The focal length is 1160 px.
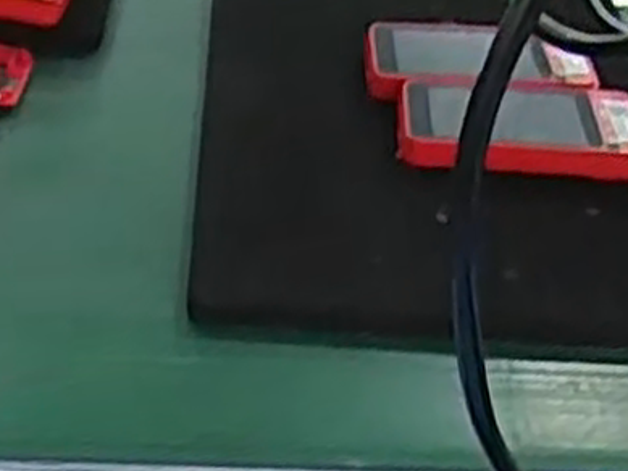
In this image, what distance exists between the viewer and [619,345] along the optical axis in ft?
1.649

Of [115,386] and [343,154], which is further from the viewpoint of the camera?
[343,154]

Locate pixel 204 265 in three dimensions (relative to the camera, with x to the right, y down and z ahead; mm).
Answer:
(-48, 13, 510)

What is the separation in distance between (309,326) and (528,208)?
0.446ft

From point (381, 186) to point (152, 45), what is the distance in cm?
20.3

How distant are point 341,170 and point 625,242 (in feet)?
0.450

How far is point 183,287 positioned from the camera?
49.7cm

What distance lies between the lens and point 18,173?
1.834 feet

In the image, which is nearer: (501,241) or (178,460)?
(178,460)

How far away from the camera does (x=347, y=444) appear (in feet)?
1.431

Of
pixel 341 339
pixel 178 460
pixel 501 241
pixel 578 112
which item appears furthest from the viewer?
pixel 578 112

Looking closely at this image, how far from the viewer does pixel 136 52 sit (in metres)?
0.681

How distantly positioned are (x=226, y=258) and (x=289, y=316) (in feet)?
0.145

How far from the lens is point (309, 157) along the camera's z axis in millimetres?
581

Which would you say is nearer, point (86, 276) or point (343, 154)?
point (86, 276)

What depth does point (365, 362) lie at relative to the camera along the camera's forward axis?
469 mm

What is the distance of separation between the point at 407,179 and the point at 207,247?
110 millimetres

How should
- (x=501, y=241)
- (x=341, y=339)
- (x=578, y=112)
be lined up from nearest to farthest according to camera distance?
(x=341, y=339)
(x=501, y=241)
(x=578, y=112)

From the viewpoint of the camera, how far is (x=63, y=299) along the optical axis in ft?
1.602

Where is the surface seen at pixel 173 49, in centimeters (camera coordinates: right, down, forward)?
(-8.3, -11.0, 68.5)

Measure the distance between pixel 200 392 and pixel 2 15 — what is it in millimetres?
304

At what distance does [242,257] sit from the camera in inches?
20.27

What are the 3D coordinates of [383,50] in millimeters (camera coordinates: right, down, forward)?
(39, -103, 655)
